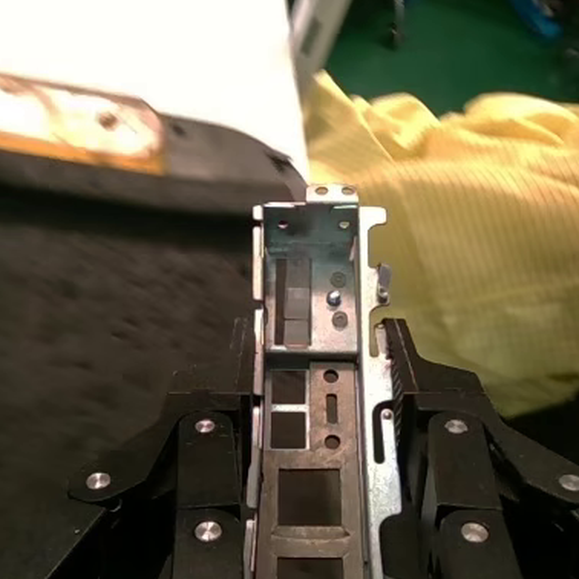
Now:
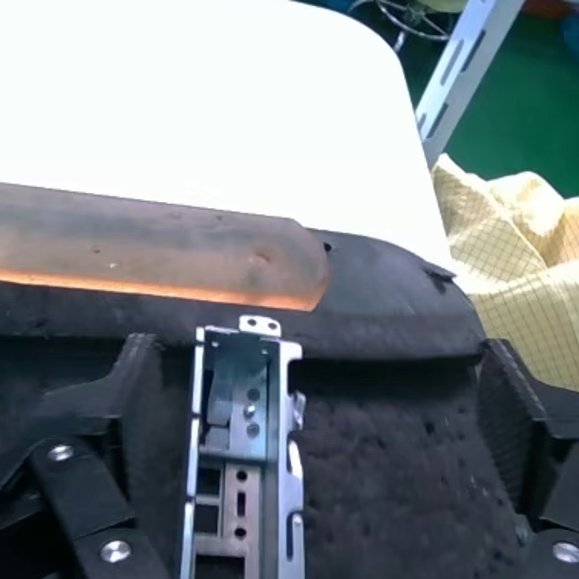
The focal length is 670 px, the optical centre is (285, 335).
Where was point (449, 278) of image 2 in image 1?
[288, 161]
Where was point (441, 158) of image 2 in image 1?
[321, 76]
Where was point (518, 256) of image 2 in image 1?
[369, 158]
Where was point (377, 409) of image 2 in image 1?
[199, 255]
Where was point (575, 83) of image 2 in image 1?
[516, 42]
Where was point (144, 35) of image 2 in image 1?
out of view
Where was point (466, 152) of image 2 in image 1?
hidden
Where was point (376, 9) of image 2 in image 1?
out of view
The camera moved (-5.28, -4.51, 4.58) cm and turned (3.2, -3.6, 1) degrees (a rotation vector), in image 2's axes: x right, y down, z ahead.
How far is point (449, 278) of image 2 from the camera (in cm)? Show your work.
In image 1: (288, 161)
Lens distortion: small
With the camera's turn undone = (288, 161) rotated by (-3.2, 3.6, -1) degrees = (327, 200)
Parallax in x = 327 - 449 = -122 px
Pixels from centre = 327 - 285 = 42 px
Depth = (focal length * move right - pixels from centre * move ahead) / parallax = (670 * (-5.28) - 42 * 4.58) / (-122) = (-3537.6 - 192.36) / (-122) = -3729.96 / (-122) = 30.6 cm
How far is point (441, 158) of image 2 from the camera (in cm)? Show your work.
In image 1: (321, 76)
Lens distortion: small
With the camera's turn undone = (321, 76) rotated by (-3.2, 3.6, -1) degrees = (358, 116)
Parallax in x = 358 - 441 = -83 px
Pixels from centre = 358 - 285 = 73 px
Depth = (focal length * move right - pixels from centre * move ahead) / parallax = (670 * (-5.28) - 73 * 4.58) / (-83) = (-3537.6 - 334.34) / (-83) = -3871.94 / (-83) = 46.6 cm
